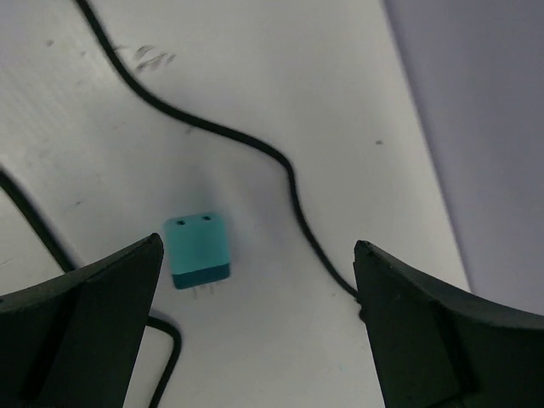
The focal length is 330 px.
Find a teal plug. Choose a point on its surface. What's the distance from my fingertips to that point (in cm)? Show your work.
Where the fingertips would meet: at (257, 245), depth: about 14.9 cm
Teal plug: at (197, 246), depth: about 22.6 cm
Forward = object depth - fingertip depth = 22.6 - 14.9 = 7.7 cm
Right of the fingertips: about -4.4 cm
Down from the fingertips: about 0.9 cm
Total distance = sqrt(forward^2 + right^2 + down^2) = sqrt(7.7^2 + (-4.4)^2 + 0.9^2) = 8.9 cm
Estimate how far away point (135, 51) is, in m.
0.20
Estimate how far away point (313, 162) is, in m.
0.27
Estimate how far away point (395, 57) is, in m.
0.27
